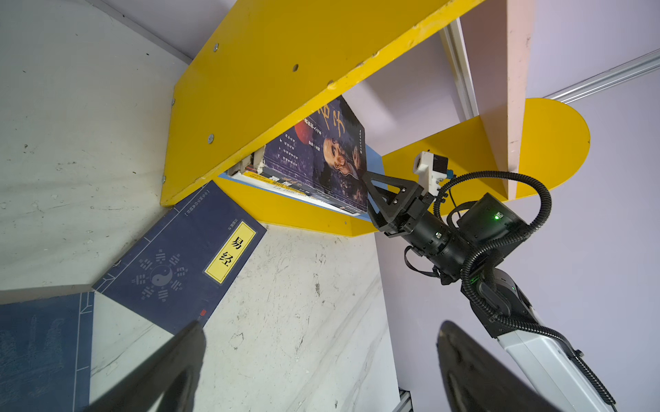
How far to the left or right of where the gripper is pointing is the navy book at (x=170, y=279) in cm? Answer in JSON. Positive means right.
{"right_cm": -20.0}
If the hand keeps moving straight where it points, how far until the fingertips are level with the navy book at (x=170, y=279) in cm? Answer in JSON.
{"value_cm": 17.3}
